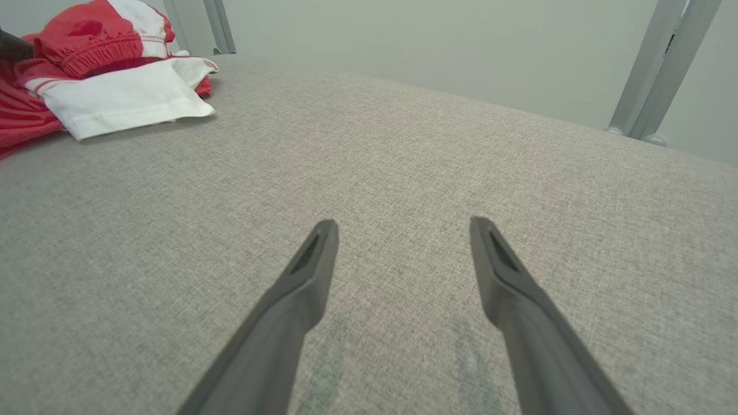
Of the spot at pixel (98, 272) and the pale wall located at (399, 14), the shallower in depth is the spot at pixel (98, 272).
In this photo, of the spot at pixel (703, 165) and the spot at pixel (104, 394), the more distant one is the spot at pixel (703, 165).
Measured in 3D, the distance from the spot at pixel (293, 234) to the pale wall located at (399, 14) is 23.3 inches.
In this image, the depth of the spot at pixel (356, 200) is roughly 7.6 inches.
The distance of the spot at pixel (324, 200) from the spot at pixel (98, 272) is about 4.5 inches.
